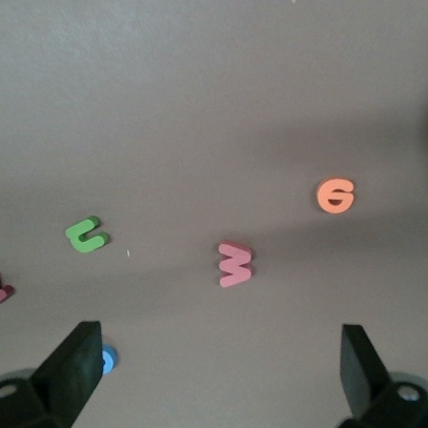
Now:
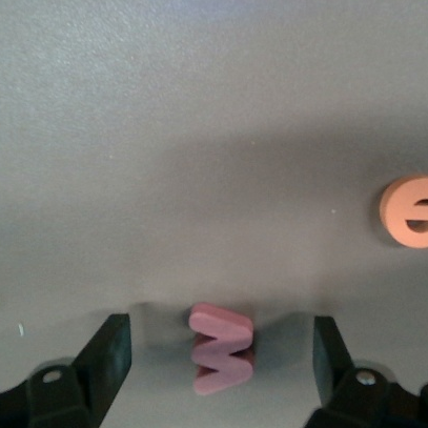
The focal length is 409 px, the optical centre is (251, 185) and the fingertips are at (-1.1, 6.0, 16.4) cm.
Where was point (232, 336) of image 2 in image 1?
[240, 256]
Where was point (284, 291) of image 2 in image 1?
[268, 234]
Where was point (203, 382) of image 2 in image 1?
[224, 280]
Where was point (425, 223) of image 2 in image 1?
[337, 201]
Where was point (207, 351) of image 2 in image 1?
[227, 264]
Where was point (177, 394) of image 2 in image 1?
[210, 287]
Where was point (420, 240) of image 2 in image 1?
[335, 209]
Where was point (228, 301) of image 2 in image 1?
[238, 238]
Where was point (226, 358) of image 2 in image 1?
[237, 267]
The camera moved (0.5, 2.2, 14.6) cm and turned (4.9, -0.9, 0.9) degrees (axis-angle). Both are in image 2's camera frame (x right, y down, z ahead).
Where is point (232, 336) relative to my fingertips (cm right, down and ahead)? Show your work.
In image 1: (240, 256)
Lens distortion: small
Corrected for the turn = (240, 256) rotated by (-4.9, 0.9, -0.9) degrees = (248, 293)
Shift in y = 293 − 336 = -43 px
Pixels from centre = 293 − 185 = 108 px
Depth = (focal length × move down − pixels from centre × move ahead) ÷ shift = (409 × 2.2 − 108 × 14.6) ÷ (-43) = (899.8 − 1576.8) ÷ (-43) = -677 ÷ (-43) = 15.7 cm
Right of the camera = (x − centre x) × depth ÷ focal length = (232 − 251) × 15.7 ÷ 409 = -0.7 cm
Down from the camera = (y − centre y) × depth ÷ focal length = (336 − 185) × 15.7 ÷ 409 = 5.8 cm
From the fingertips = (right, down, depth) − fingertips = (-0.7, 5.8, 15.7) − (-1.1, 6.0, 16.4) = (0.4, -0.2, -0.7) cm
Between the fingers? yes
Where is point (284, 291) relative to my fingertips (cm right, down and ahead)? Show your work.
In image 1: (268, 234)
Lens distortion: small
Corrected for the turn = (268, 234) rotated by (-4.9, 0.9, -0.9) degrees = (276, 270)
Shift in y = 270 − 291 = -21 px
Pixels from centre = 270 − 185 = 85 px
Depth = (focal length × move down − pixels from centre × move ahead) ÷ shift = (409 × 2.2 − 85 × 14.6) ÷ (-21) = (899.8 − 1241) ÷ (-21) = -341.2 ÷ (-21) = 16.2 cm
Right of the camera = (x − centre x) × depth ÷ focal length = (284 − 251) × 16.2 ÷ 409 = 1.3 cm
Down from the camera = (y − centre y) × depth ÷ focal length = (291 − 185) × 16.2 ÷ 409 = 4.2 cm
From the fingertips = (right, down, depth) − fingertips = (1.3, 4.2, 16.2) − (-1.1, 6.0, 16.4) = (2.4, -1.8, -0.2) cm
Between the fingers? maybe
